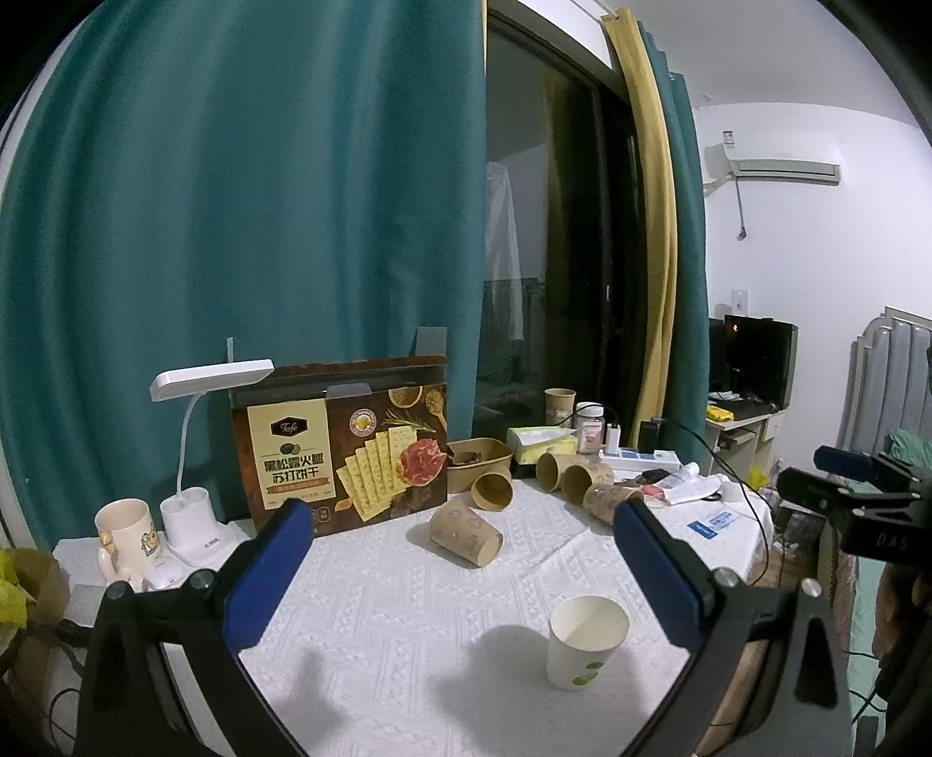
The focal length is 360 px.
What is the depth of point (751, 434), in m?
1.254
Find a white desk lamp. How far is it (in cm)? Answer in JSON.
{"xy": [198, 540], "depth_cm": 39.4}
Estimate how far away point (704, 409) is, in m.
1.063
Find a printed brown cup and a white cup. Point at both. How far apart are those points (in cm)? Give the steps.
Printed brown cup: pixel (458, 527), depth ≈ 45.1 cm
White cup: pixel (587, 626), depth ≈ 27.0 cm
Offset across the image ≈ 12.9 cm
Depth offset = 45.1 − 27.0 = 18.1 cm
Straight-line distance = √(offset across the image² + depth offset²) = √(12.9² + 18.1²) = 22.2 cm
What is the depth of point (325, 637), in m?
0.304
